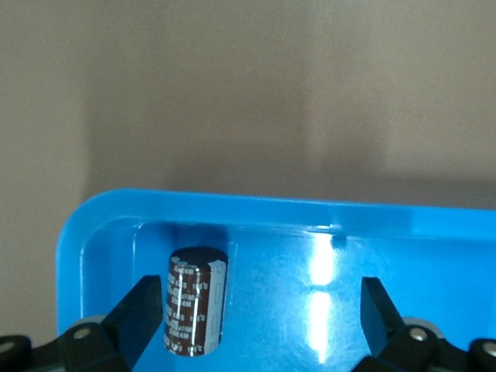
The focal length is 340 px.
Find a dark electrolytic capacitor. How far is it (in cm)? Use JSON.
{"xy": [197, 268], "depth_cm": 16.1}
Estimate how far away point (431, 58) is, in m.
0.176
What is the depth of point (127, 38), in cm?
17.6
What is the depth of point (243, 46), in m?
0.176
